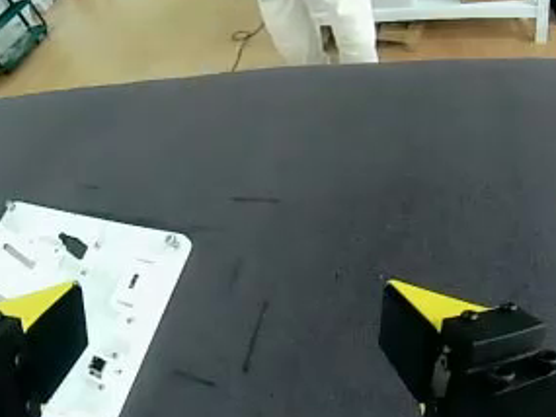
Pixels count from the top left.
**which one closer to camera, the spot at pixel (153, 34) or the spot at pixel (430, 149)?**
The closer one is the spot at pixel (430, 149).

**At what distance from the camera does the spot at pixel (476, 215) appear, in inches? Roughly is fine.**
Roughly 11 inches from the viewpoint.

**Is the spot at pixel (272, 106) nearer the camera than the spot at pixel (385, 125), or is it the reverse?**
The spot at pixel (385, 125) sits closer.

**Camera-to-spot at pixel (26, 388) range, in inches? Roughly is fine.**
3 inches.

**Need depth of the spot at pixel (186, 6) from the camera. (in inches) Roughly is fine.**
It's 85 inches away.

**How far is the spot at pixel (385, 125) located from the spot at pixel (476, 215), in inches? Roughly is fine.**
Estimated: 5 inches.

